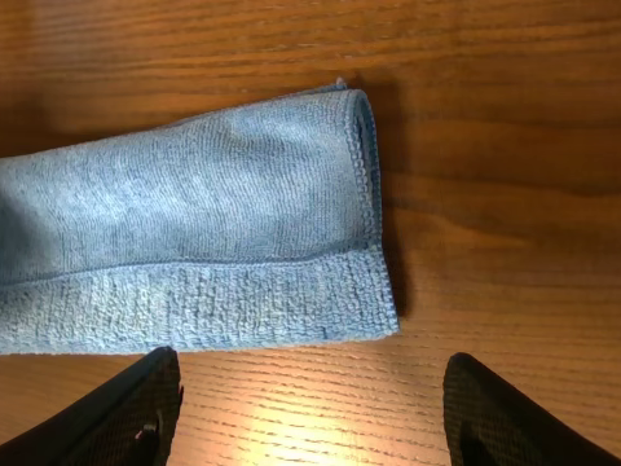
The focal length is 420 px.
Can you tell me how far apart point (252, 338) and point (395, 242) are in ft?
0.235

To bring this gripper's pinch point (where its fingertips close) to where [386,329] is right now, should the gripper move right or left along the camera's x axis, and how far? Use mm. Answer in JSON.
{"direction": "right", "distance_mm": 30}

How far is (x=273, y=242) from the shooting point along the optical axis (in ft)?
0.576

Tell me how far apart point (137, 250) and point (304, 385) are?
0.099 meters

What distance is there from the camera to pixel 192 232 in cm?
18.8

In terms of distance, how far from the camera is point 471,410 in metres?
0.080

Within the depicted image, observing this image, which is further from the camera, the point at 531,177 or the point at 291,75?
the point at 291,75

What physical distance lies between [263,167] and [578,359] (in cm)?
14.0

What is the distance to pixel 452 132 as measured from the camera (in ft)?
0.564

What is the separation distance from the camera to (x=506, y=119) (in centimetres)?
16.6

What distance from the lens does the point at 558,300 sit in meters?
0.156

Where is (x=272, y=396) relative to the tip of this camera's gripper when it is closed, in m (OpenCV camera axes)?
(-0.017, 0.040, 0.095)

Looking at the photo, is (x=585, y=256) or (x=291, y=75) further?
(x=291, y=75)

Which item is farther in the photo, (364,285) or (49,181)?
(49,181)

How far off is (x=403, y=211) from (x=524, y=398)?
0.367 ft

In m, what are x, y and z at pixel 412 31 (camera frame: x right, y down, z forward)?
(0.044, -0.087, 0.180)

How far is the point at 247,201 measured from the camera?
17.6 centimetres

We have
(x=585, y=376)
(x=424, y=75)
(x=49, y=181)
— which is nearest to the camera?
(x=585, y=376)

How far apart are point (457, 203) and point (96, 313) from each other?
17.5 cm

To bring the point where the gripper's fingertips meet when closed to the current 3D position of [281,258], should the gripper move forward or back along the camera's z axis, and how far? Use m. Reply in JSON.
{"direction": "forward", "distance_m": 0.080}

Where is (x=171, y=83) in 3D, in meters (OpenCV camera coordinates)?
(-0.073, -0.078, 0.218)

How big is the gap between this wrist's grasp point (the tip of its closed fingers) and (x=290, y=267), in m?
0.082

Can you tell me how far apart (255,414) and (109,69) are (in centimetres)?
19.9

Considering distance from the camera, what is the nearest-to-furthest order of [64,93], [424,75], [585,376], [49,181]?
1. [585,376]
2. [424,75]
3. [49,181]
4. [64,93]

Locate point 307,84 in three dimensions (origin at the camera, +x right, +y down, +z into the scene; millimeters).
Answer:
(-1, -69, 194)

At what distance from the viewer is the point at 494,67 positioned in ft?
0.552

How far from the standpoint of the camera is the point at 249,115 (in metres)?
0.174
